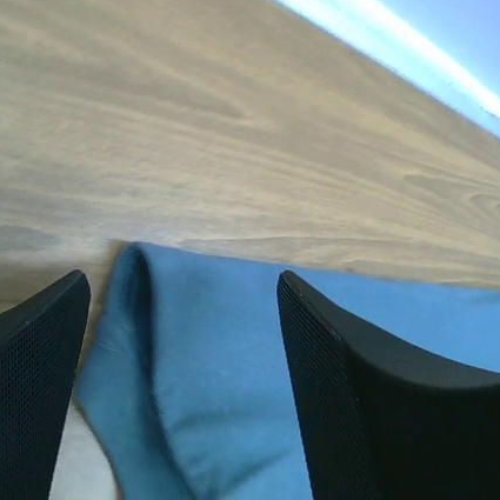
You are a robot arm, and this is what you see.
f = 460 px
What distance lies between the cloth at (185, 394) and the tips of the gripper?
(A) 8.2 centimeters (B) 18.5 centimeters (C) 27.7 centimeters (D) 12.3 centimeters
A

